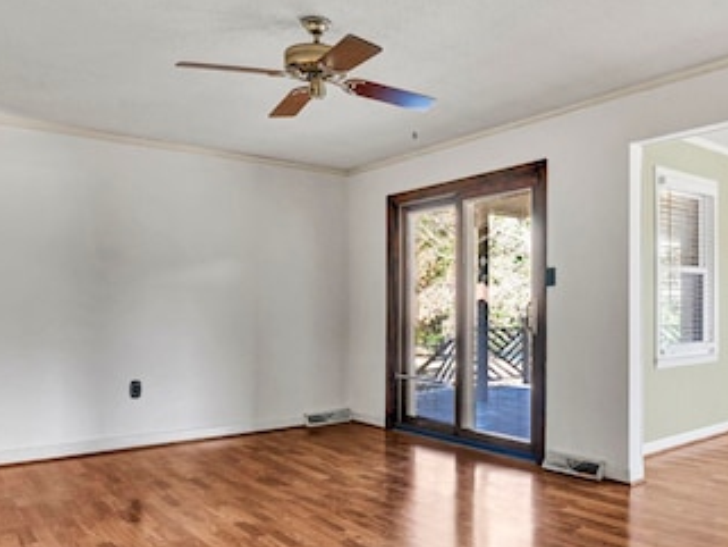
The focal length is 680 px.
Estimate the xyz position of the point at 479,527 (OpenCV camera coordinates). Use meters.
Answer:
(0.59, 1.30, 3.34)

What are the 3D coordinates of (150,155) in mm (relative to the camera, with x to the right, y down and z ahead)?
(-1638, -927, 5917)

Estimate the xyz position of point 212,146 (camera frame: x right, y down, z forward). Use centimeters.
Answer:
(-120, -104, 604)

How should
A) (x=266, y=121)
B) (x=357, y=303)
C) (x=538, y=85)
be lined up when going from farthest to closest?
(x=357, y=303) > (x=266, y=121) > (x=538, y=85)

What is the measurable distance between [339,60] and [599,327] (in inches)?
93.4

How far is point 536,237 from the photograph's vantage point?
4.75 meters

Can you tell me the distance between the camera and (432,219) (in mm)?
5932

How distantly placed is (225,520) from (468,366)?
2423 millimetres

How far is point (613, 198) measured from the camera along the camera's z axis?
4.16 metres

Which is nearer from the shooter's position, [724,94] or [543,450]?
[724,94]

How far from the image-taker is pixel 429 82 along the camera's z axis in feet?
13.5

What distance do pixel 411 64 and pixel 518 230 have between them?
173cm

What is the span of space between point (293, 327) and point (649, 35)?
4.25 metres

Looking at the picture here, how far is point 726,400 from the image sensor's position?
5.34m

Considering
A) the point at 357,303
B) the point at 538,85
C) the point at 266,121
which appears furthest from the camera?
the point at 357,303

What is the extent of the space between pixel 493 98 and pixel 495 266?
143 centimetres

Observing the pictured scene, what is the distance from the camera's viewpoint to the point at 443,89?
4.22m

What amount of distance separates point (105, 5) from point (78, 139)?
2510mm

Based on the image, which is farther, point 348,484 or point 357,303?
point 357,303

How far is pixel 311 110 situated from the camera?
4.84 meters

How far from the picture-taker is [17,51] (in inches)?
157

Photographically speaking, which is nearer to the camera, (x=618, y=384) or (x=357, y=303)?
(x=618, y=384)

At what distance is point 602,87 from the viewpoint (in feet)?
13.2
